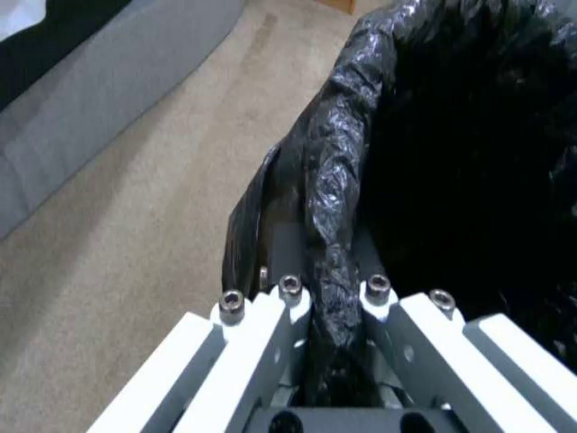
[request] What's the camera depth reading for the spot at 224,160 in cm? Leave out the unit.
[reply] 66.9
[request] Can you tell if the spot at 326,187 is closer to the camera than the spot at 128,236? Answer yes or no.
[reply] yes
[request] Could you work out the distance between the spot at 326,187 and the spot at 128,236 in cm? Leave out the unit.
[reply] 52.5
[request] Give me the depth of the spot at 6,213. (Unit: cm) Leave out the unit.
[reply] 47.0
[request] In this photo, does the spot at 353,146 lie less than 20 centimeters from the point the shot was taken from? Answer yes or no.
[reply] yes
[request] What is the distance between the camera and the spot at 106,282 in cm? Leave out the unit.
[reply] 48.3
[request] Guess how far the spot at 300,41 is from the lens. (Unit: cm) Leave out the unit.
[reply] 101.6
